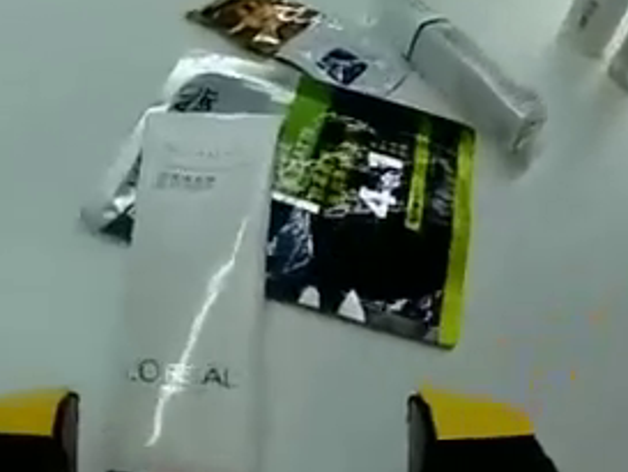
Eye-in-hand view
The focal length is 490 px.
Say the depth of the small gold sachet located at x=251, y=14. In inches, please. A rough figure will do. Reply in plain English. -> Seen from the camera, the small gold sachet located at x=251, y=14 lies at a depth of 11 inches.
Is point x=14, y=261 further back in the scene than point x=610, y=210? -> No
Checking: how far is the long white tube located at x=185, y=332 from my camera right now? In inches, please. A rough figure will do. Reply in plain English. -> The distance between the lens and the long white tube located at x=185, y=332 is 6 inches.
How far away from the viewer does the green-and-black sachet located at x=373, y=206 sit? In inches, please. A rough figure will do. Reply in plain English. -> The green-and-black sachet located at x=373, y=206 is at a depth of 8 inches.
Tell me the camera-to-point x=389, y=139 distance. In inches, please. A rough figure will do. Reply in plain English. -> The camera is separated from point x=389, y=139 by 9 inches.
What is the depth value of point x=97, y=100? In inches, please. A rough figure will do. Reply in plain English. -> Point x=97, y=100 has a depth from the camera of 9 inches.
